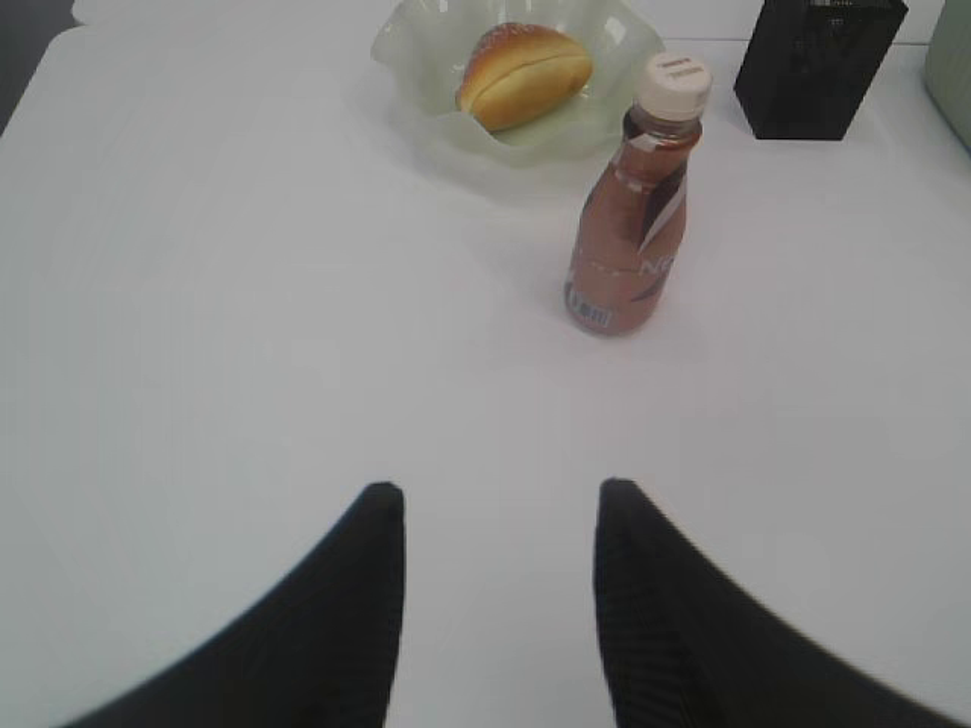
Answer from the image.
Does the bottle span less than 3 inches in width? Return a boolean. true
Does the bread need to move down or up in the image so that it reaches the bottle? down
